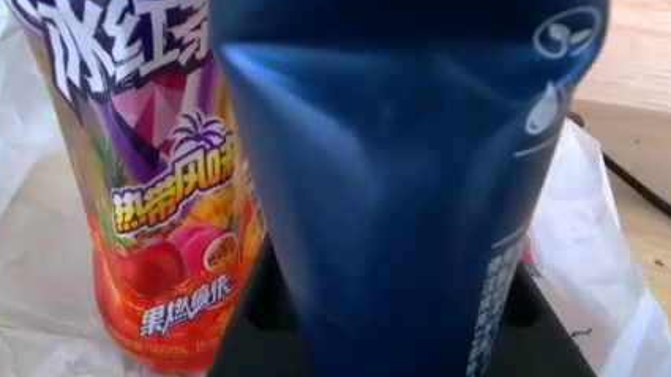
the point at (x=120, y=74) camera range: 11.9 cm
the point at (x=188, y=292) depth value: 16.1 cm
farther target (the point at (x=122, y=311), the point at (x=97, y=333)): The point at (x=97, y=333)
